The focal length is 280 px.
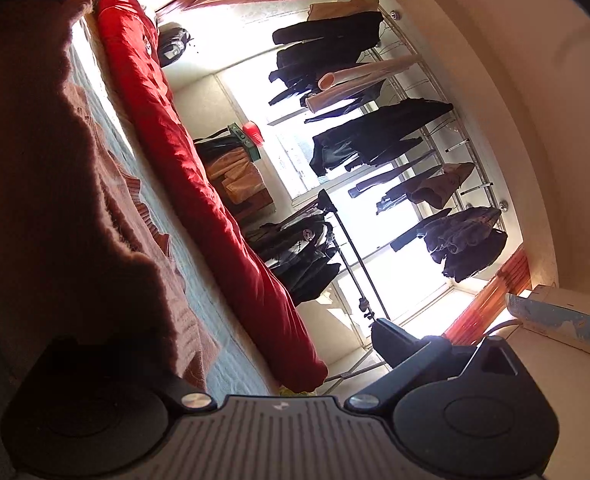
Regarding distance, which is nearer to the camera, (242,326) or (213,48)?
(242,326)

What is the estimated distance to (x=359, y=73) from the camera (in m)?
1.593

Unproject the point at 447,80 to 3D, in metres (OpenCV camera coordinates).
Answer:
(1.196, -1.249, 1.746)

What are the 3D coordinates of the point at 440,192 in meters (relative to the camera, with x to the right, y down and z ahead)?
(0.964, -0.320, 1.698)

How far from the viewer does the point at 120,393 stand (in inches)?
2.03

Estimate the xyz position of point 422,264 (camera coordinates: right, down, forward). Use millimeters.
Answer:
(1378, 247, 2865)

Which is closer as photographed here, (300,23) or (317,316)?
(300,23)

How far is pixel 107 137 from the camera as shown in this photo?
0.447 metres

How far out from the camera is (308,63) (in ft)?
6.426

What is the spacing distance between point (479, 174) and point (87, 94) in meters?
2.502

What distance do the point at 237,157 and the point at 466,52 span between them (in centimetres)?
175.0

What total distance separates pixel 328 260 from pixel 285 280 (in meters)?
0.412

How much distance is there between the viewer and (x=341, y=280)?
8.736 ft

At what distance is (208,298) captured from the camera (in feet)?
2.001

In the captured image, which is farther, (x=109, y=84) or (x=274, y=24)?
(x=274, y=24)

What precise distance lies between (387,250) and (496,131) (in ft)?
5.330

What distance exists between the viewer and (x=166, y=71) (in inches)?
77.88

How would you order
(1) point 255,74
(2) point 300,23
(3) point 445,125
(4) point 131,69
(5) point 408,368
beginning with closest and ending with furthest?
(5) point 408,368
(4) point 131,69
(2) point 300,23
(3) point 445,125
(1) point 255,74

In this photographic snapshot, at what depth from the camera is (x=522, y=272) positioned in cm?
172.6

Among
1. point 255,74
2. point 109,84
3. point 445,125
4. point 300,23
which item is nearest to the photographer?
point 109,84

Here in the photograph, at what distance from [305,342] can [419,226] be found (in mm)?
1901

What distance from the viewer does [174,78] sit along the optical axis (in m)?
2.175

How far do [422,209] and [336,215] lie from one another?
1.196 metres
